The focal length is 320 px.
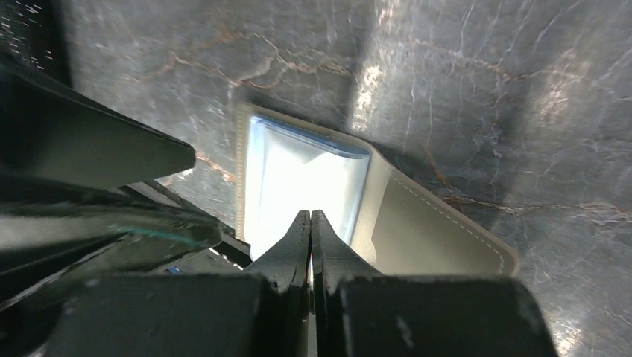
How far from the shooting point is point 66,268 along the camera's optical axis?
0.10m

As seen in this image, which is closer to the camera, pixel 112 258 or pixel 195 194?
pixel 112 258

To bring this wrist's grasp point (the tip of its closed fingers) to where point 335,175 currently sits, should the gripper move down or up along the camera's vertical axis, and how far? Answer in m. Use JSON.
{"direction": "up", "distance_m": 0.019}

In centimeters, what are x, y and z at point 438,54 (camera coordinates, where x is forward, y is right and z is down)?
(12.7, 4.9, -5.0)

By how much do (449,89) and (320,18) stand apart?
0.07m

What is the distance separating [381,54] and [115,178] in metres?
0.14

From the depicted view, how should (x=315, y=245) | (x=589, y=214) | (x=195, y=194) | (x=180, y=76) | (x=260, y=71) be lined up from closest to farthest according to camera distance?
(x=315, y=245) → (x=589, y=214) → (x=260, y=71) → (x=180, y=76) → (x=195, y=194)

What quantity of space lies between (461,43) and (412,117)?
0.03 metres

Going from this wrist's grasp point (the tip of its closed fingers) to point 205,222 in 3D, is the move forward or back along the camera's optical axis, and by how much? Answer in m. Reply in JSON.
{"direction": "back", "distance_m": 0.022}

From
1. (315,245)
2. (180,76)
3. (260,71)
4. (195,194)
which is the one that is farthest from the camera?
(195,194)

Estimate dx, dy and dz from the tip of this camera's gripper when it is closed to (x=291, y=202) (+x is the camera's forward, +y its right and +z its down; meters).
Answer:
(0.042, -0.012, -0.003)

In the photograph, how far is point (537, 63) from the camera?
0.11 m

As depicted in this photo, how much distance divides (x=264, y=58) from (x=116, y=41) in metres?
0.12

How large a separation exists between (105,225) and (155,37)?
0.14 m

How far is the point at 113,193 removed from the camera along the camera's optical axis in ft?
0.35

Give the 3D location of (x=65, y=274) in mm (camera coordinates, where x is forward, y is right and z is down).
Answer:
(105, -82, 31)

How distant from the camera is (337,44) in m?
0.15

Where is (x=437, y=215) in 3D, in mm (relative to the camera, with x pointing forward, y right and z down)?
(154, 59, 17)

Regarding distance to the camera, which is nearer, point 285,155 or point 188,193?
point 285,155

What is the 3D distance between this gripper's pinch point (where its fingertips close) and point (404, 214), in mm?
49

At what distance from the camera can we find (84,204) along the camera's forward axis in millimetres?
97

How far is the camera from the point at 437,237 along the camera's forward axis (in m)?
0.16

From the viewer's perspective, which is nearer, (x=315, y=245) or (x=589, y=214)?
(x=315, y=245)

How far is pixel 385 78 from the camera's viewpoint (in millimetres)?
141

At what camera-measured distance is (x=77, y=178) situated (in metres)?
0.15

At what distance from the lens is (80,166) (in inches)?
5.78
